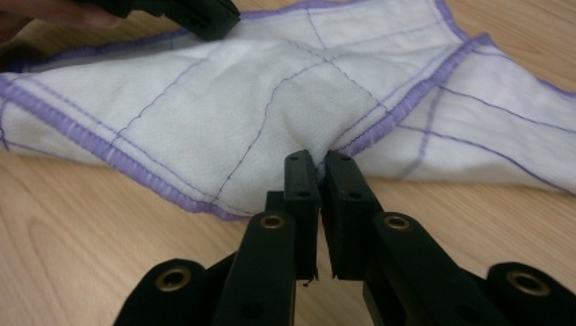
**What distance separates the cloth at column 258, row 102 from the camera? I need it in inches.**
5.6 in

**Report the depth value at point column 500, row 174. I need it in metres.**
0.151 m

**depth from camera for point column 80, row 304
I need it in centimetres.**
12.3 cm

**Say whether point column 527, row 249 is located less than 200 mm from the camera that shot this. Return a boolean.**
True

